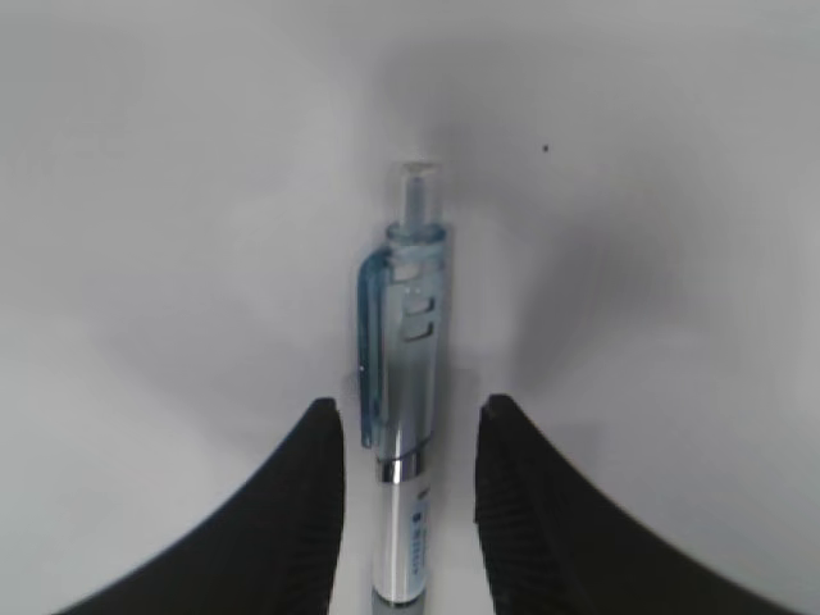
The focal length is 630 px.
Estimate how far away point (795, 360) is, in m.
0.12
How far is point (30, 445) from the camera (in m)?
0.14
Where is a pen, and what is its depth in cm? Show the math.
Pixel: (408, 423)
Endpoints: (359, 387), (437, 389)
Apparent span = √((437 − 359)² + (389 − 387)²) = 78 px
Real span ≈ 1.6 cm
Depth = focal length × real span ÷ apparent span = 630 × 1.6 ÷ 78 = 12.9 cm
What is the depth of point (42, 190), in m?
0.12
